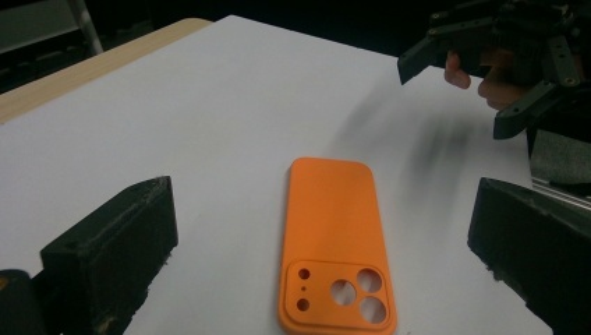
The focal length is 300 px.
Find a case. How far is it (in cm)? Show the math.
Pixel: (338, 242)
Edge pixels: (282, 246), (384, 246)
Size in the image = 384 - 282 = 102 px
Physical size ≈ 7.5 cm
Distance from the camera = focal length * physical size / size in the image = 300 * 7.5 / 102 = 22.1 cm
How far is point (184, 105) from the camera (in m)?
0.348
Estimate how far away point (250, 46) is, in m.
0.466
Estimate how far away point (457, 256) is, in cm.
23.6
